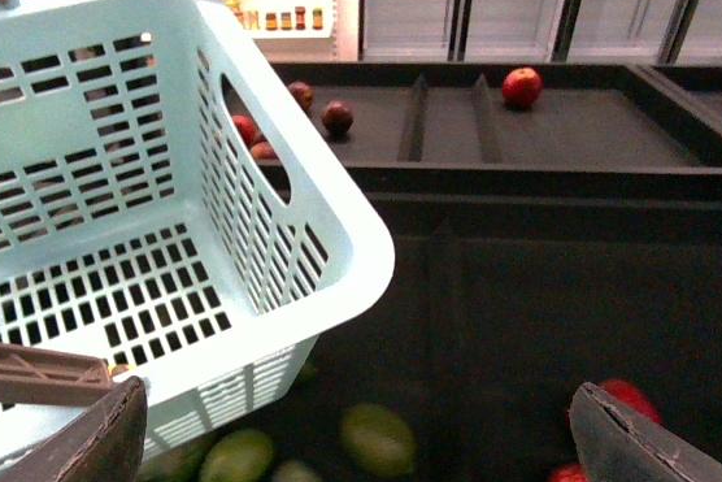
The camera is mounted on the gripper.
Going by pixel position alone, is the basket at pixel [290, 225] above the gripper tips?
Yes.

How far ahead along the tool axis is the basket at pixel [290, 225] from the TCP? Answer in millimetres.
196 millimetres more.

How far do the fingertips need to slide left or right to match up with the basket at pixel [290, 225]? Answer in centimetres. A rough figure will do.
Looks like 2 centimetres to the left.

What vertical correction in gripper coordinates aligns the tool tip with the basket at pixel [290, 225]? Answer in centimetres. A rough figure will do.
It's 5 centimetres down in the gripper's frame.

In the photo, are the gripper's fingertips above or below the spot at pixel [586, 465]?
The gripper's fingertips appear above the spot at pixel [586, 465] in the photo.

